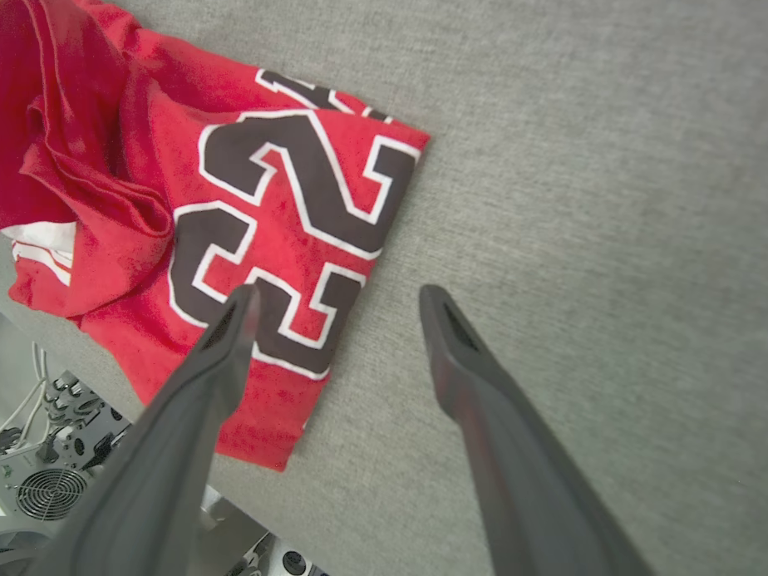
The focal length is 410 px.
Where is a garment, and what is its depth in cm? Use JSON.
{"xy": [181, 175], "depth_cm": 14.6}
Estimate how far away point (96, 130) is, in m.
0.155
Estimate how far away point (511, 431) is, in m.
0.070
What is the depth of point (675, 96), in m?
0.111
